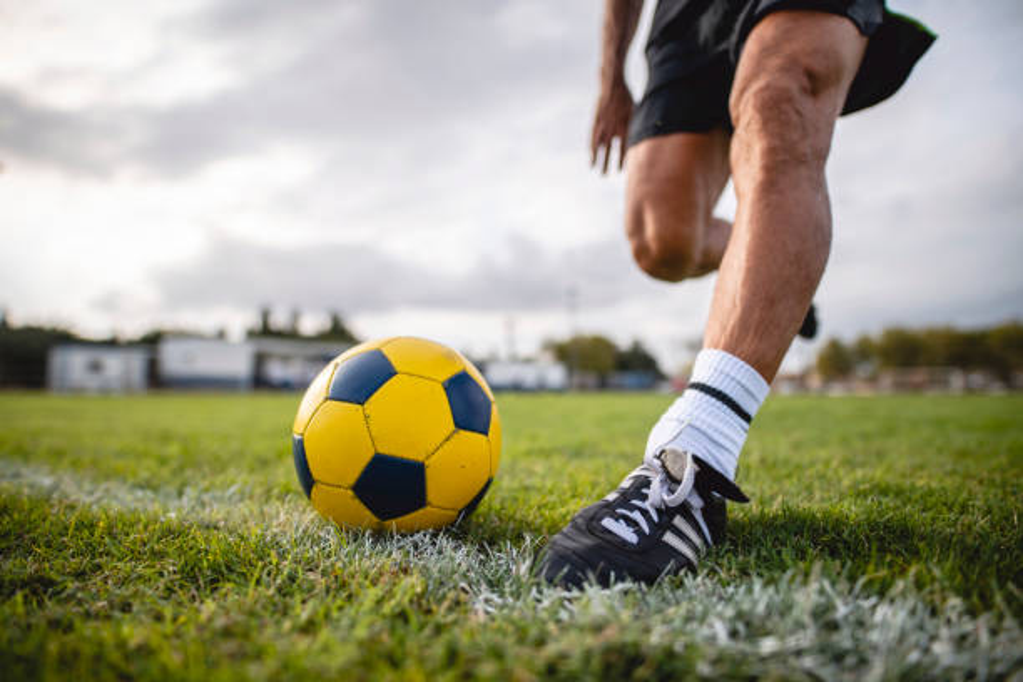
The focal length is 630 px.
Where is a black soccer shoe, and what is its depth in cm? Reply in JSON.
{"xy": [644, 525], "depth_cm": 58.4}
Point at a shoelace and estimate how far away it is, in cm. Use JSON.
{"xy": [654, 500], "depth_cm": 60.0}
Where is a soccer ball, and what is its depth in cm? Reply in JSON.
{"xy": [396, 437], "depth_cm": 71.2}
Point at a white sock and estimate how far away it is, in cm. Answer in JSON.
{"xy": [712, 412], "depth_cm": 64.0}
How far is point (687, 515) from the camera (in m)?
0.610
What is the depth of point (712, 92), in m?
0.960
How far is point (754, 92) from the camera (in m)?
0.695
